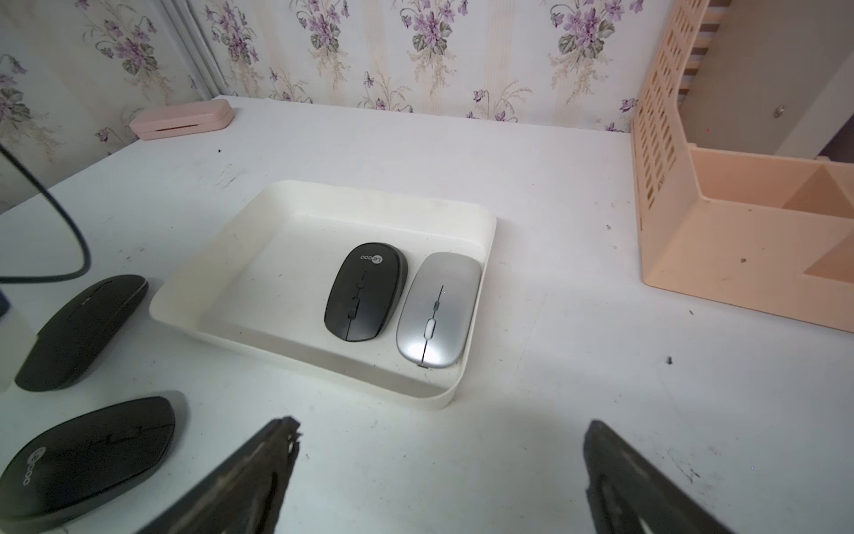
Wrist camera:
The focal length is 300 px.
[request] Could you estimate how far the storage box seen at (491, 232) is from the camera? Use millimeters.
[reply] Approx. 293 millimeters.
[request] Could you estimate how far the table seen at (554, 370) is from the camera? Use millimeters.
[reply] Approx. 228 millimeters.
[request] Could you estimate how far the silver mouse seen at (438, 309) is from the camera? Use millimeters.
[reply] Approx. 247 millimeters.
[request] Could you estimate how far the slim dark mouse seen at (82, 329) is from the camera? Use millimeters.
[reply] Approx. 266 millimeters.
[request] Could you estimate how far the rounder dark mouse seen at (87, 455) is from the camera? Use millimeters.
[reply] Approx. 190 millimeters.
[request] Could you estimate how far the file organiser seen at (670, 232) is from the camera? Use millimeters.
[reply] Approx. 232 millimeters.
